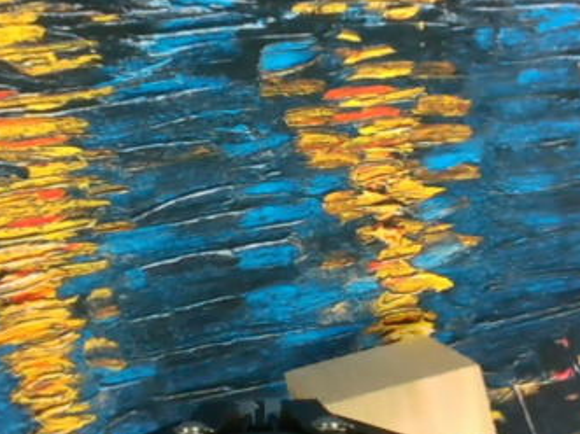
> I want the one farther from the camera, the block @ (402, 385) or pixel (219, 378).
Pixel (219, 378) is further away.
